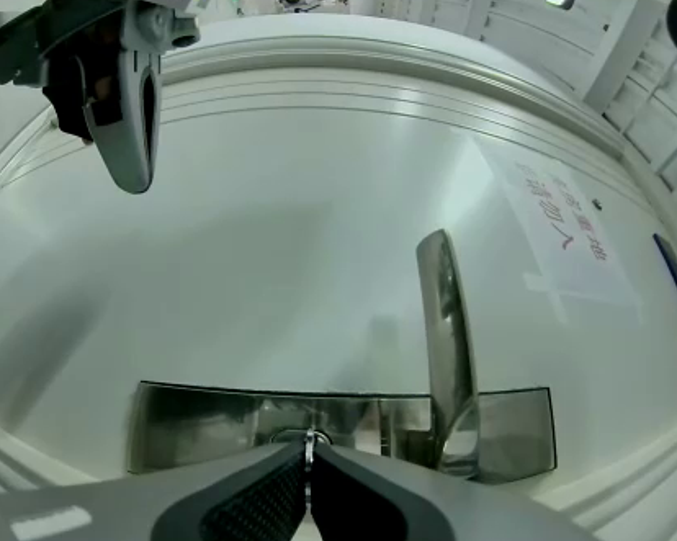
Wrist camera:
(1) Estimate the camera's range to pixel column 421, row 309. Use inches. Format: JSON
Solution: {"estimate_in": 7.7}
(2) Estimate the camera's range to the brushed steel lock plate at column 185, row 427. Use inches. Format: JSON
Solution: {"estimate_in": 5.0}
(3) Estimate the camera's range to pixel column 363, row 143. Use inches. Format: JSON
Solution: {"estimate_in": 13.1}
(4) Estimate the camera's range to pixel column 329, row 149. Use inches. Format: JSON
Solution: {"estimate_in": 12.5}
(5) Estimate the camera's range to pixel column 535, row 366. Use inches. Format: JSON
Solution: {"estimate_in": 6.9}
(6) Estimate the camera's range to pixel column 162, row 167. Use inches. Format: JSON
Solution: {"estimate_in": 11.5}
